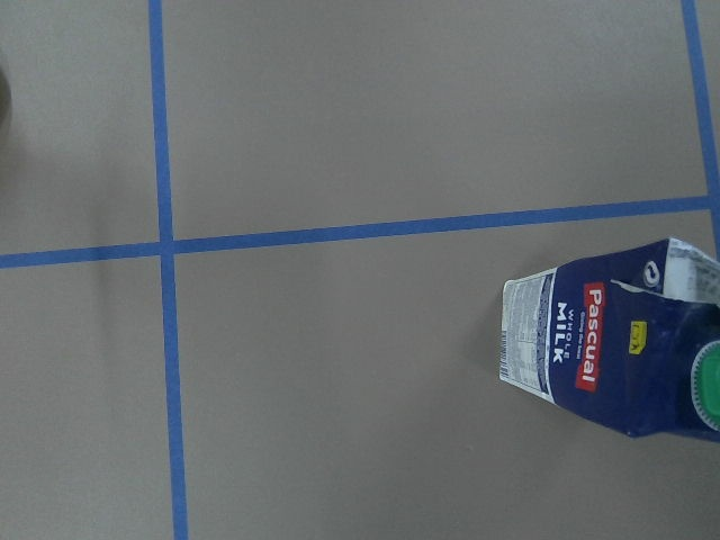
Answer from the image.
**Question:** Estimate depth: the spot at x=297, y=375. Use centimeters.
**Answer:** 37.5 centimeters

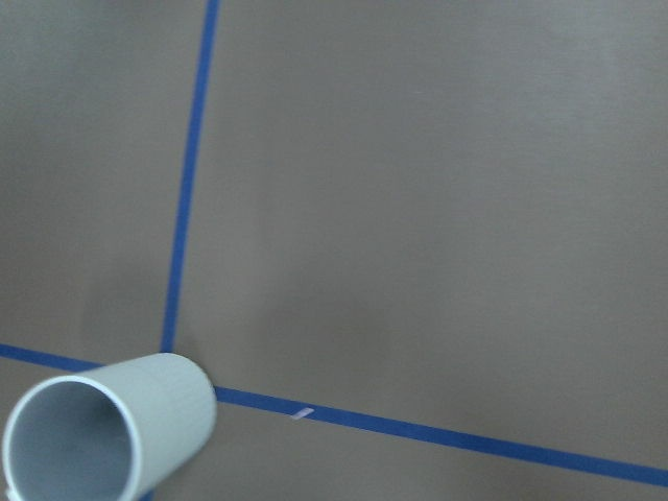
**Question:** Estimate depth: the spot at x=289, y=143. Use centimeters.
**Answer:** 33.2 centimeters

